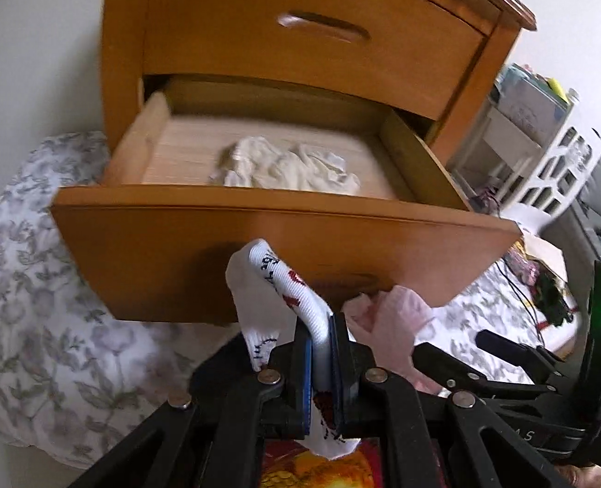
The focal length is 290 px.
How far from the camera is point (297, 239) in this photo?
0.174 metres

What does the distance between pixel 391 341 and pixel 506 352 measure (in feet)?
0.354

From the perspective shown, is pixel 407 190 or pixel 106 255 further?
pixel 407 190

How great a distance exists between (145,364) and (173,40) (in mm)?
379

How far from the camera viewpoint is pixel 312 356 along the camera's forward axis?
102 millimetres

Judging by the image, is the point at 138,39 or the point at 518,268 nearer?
the point at 138,39

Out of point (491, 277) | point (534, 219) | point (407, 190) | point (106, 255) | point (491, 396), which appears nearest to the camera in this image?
point (491, 396)

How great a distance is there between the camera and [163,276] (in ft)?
0.597

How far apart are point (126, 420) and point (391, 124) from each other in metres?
0.580

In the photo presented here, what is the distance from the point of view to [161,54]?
22.0 centimetres

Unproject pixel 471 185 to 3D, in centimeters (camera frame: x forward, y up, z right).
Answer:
(90.5, 22.1, 63.1)

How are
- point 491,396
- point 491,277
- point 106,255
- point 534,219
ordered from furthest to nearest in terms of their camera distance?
1. point 534,219
2. point 491,277
3. point 106,255
4. point 491,396

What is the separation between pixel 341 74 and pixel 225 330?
13.85 inches

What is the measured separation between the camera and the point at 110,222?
5.26 inches

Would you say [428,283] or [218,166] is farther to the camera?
[218,166]

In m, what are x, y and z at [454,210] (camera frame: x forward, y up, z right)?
(0.196, 0.027, 0.119)

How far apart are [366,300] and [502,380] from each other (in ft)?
1.385

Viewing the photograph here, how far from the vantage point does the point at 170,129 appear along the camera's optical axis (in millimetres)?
339

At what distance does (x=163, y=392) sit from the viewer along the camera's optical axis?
0.955 feet

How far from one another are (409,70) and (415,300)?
263 millimetres

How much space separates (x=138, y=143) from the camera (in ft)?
0.761

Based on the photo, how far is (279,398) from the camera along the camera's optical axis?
7.4 centimetres

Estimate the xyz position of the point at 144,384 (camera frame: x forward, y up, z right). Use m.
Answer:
(0.289, -0.176, -0.200)
